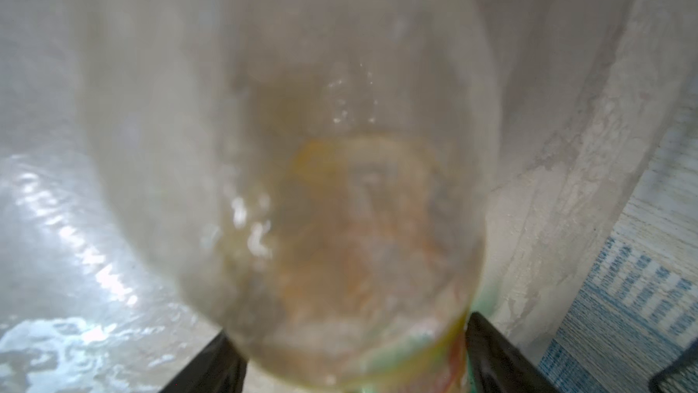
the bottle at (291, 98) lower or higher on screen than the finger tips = higher
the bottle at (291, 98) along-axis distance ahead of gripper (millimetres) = 16
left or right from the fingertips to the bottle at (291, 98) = left
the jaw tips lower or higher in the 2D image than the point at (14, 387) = higher
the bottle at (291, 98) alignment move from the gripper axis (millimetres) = left by 18, up by 72
